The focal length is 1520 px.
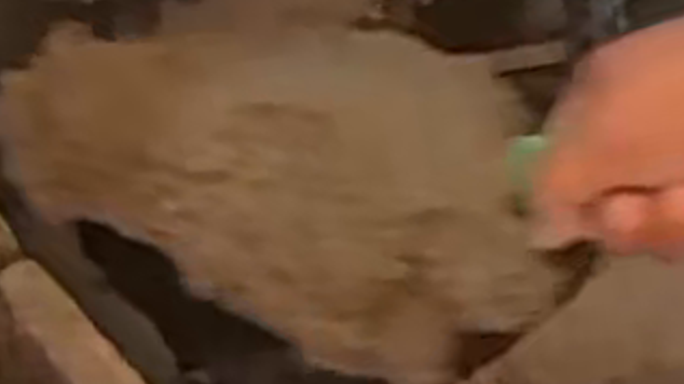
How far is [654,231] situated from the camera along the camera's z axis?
524 millimetres

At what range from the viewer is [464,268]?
21.73 inches

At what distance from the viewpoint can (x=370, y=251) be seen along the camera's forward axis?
553 mm

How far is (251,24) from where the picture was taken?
253.3 cm

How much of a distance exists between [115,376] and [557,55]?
2081 mm

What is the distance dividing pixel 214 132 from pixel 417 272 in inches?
3.63

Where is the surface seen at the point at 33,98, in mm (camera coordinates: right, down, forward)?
(-124, -37, 611)

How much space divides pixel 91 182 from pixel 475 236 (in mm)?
164

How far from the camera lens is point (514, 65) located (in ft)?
9.10

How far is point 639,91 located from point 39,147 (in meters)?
0.25

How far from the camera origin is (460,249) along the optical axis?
0.55m

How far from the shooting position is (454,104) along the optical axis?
0.57m

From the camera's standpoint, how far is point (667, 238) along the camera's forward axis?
0.52 m

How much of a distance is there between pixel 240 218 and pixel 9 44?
1654 mm

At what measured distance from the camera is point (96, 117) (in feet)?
1.97

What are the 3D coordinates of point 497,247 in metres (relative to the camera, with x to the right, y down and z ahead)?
(0.056, 0.020, 0.549)

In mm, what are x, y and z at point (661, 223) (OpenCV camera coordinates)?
(109, 11, 519)

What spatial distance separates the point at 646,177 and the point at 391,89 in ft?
0.36
